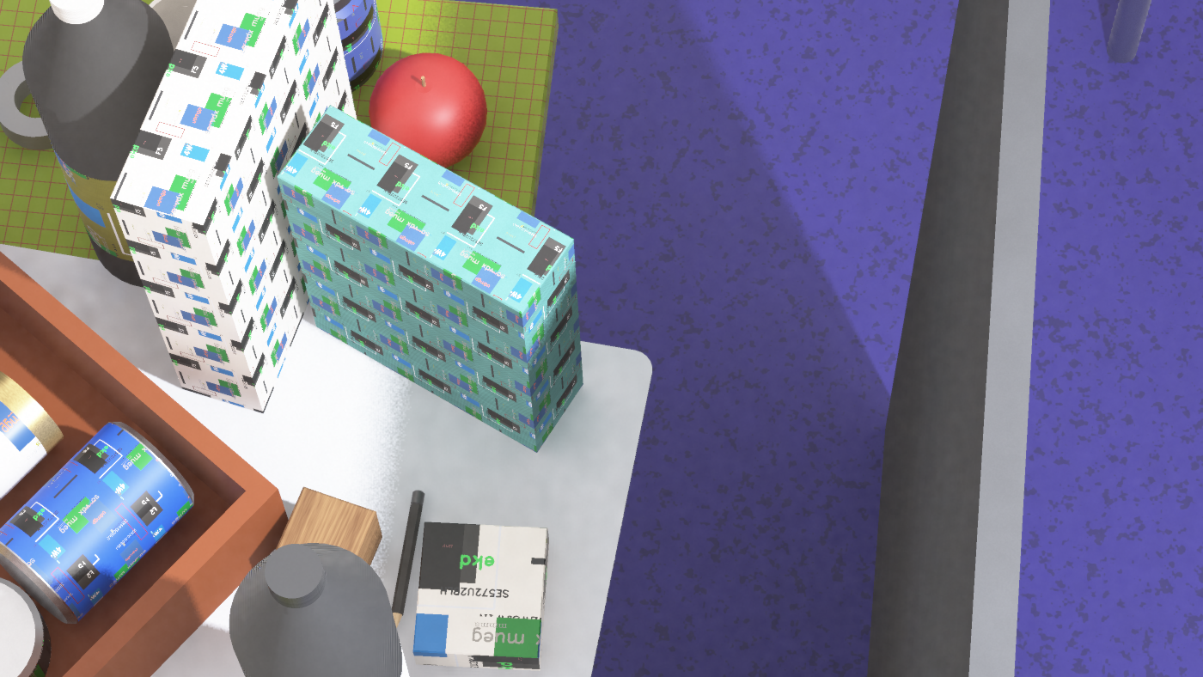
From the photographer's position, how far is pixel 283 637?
5.245 ft

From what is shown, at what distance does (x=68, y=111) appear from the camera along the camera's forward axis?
1.766 metres

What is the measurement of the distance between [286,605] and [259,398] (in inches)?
14.33

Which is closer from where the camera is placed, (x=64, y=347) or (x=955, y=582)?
(x=955, y=582)

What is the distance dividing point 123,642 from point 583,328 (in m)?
1.002

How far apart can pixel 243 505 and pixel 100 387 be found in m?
0.157

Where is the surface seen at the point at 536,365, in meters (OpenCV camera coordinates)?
(-0.039, 0.016, 1.817)

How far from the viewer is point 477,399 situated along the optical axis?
1.905 metres

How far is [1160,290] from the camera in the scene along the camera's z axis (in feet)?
9.035

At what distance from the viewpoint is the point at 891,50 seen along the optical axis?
112.59 inches

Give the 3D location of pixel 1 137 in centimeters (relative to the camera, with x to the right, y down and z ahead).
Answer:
(-40.2, -13.4, 202.9)

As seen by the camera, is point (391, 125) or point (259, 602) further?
point (391, 125)

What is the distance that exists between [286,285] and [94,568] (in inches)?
8.46

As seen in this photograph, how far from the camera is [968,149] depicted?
173.0cm

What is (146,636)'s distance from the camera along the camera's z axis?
1823 mm

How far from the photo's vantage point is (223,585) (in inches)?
73.76

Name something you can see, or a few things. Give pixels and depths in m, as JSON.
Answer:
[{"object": "box", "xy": [436, 277], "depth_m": 1.760}, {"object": "bottle", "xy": [314, 617], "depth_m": 1.590}]
